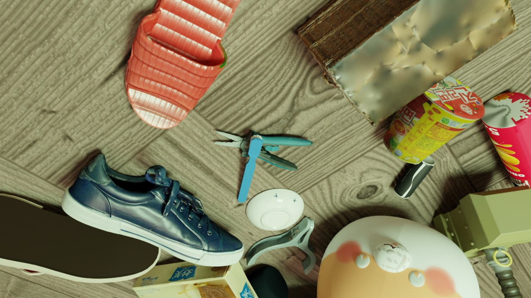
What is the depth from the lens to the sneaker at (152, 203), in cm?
58.7
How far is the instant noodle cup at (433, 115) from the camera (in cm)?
53.5
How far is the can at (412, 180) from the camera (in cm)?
64.5
